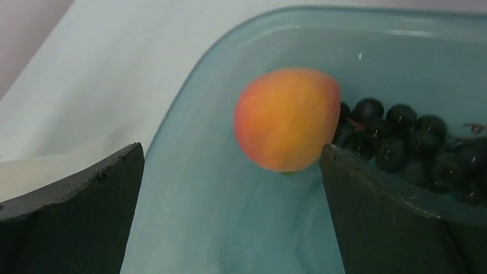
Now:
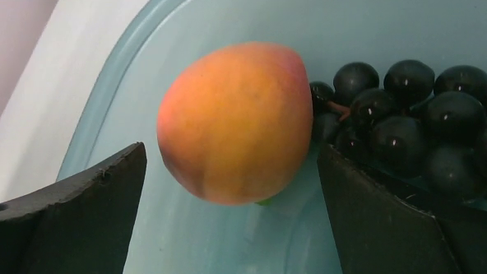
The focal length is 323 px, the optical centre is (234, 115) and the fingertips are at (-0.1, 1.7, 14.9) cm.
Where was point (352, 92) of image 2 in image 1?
[367, 116]
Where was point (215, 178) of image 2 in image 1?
[275, 152]
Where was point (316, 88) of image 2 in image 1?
[341, 107]
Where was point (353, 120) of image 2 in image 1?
[365, 134]
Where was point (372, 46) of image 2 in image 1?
[383, 90]
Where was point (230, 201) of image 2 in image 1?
[275, 167]
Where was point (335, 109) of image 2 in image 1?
[350, 123]
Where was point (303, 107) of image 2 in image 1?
[337, 120]
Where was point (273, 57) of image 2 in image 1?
[325, 85]
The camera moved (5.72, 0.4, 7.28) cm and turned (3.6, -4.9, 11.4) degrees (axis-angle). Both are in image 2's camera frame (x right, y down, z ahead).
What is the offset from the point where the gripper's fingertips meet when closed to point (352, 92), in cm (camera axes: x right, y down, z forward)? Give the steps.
Same point in image 1: (367, 116)
Lens distortion: small
Corrected for the turn = (367, 116) rotated by (-3.6, 4.9, -11.4) degrees = (400, 106)
Shift in x = 400 - 352 = 48 px
Pixels from centre = 400 - 234 = 166 px
Depth = (focal length * move right - pixels from centre * move ahead) / shift = (323 * 5.72 - 166 * 7.28) / 48 = (1847.56 - 1208.48) / 48 = 639.08 / 48 = 13.3 cm
Right of the camera = (x - centre x) * depth / focal length = (352 - 234) * 13.3 / 323 = 4.9 cm
Down from the camera = (y - centre y) * depth / focal length = (92 - 115) * 13.3 / 323 = -0.9 cm
Offset = (right, down, depth) - fingertips = (4.9, -0.9, 13.3) - (-0.1, 1.7, 14.9) = (5.0, -2.6, -1.6) cm
Between the fingers? no
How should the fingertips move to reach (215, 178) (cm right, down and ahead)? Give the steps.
Same point in image 1: (275, 152)
Lens distortion: small
Corrected for the turn = (275, 152) rotated by (-3.6, 4.9, -11.4) degrees = (313, 161)
Shift in x = 313 - 215 = 98 px
Pixels from centre = 313 - 234 = 79 px
Depth = (focal length * move right - pixels from centre * move ahead) / shift = (323 * 5.72 - 79 * 7.28) / 98 = (1847.56 - 575.12) / 98 = 1272.44 / 98 = 13.0 cm
Right of the camera = (x - centre x) * depth / focal length = (215 - 234) * 13.0 / 323 = -0.8 cm
Down from the camera = (y - centre y) * depth / focal length = (178 - 115) * 13.0 / 323 = 2.5 cm
Offset = (right, down, depth) - fingertips = (-0.8, 2.5, 13.0) - (-0.1, 1.7, 14.9) = (-0.7, 0.8, -1.9) cm
Between the fingers? yes
